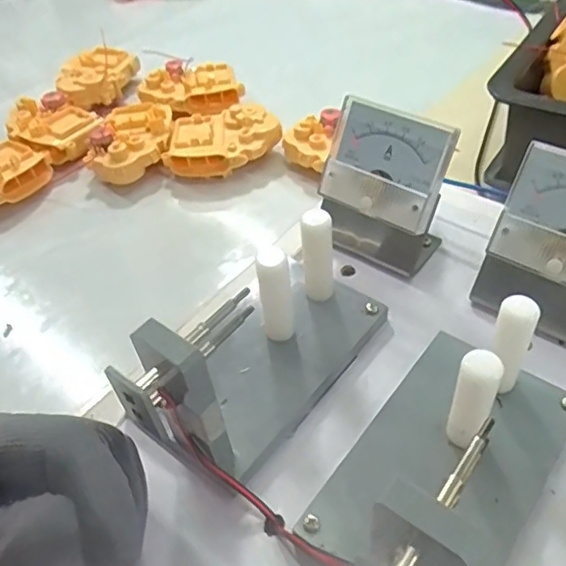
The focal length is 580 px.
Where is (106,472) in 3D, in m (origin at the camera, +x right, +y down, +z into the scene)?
(-0.053, 0.057, 0.174)

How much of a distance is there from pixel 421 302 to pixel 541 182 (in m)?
0.083

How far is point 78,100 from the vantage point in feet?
1.877

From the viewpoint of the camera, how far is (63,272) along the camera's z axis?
0.462m

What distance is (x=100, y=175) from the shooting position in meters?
0.511

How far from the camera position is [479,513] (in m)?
0.222

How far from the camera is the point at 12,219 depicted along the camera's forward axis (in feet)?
1.620

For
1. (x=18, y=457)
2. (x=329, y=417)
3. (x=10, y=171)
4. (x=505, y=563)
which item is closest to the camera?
(x=18, y=457)

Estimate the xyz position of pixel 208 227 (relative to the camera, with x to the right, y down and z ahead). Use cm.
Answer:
(-6.3, -4.7, 49.0)

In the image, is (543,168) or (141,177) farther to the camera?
(141,177)

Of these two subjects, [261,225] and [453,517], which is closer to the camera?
[453,517]

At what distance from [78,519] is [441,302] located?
209mm

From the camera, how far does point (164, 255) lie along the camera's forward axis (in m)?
0.479

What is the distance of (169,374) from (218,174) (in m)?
0.328

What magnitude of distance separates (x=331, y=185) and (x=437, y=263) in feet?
0.245

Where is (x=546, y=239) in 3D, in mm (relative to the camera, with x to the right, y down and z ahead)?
(123, -20, 272)

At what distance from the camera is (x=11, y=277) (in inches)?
17.57

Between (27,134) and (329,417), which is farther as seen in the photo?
(27,134)

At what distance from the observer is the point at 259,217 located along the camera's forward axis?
49.3 centimetres

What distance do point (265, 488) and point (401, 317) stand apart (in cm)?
11.3

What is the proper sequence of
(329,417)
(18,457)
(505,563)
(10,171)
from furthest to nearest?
(10,171), (329,417), (505,563), (18,457)

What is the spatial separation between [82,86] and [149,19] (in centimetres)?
28.2

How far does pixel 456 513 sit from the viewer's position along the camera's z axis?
0.721 feet
